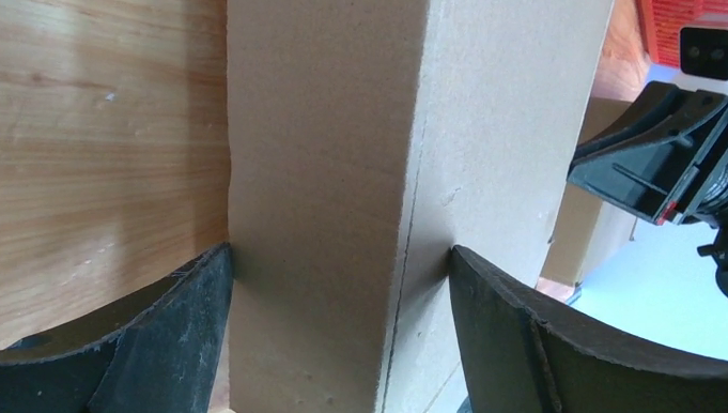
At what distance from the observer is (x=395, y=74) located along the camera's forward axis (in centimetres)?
10.0

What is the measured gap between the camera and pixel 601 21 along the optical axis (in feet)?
0.791

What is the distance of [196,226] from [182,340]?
8.2 centimetres

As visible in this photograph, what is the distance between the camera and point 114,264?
0.503 ft

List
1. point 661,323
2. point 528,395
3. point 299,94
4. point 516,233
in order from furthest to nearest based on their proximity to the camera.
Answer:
1. point 661,323
2. point 516,233
3. point 299,94
4. point 528,395

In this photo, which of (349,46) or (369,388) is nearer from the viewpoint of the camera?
(349,46)

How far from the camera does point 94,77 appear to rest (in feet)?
0.428

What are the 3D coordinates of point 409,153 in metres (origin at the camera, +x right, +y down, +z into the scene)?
(0.010, -0.012, 0.104)

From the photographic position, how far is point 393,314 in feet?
0.404

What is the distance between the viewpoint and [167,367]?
92 mm

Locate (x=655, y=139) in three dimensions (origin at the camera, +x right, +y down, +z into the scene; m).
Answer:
(0.205, -0.047, 0.330)

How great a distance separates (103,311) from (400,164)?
6.9 cm

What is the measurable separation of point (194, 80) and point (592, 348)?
0.461ft

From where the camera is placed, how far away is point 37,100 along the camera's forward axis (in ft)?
0.397

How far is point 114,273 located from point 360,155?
102mm

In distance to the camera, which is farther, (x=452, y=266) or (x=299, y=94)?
(x=452, y=266)

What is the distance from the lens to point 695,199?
342 millimetres

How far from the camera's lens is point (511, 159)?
6.82 inches

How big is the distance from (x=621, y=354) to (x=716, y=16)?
0.399 meters

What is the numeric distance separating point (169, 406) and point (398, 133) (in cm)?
7.5

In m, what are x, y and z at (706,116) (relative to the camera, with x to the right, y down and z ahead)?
(0.235, -0.062, 0.323)

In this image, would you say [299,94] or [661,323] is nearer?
[299,94]

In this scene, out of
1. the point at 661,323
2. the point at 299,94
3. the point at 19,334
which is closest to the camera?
the point at 299,94
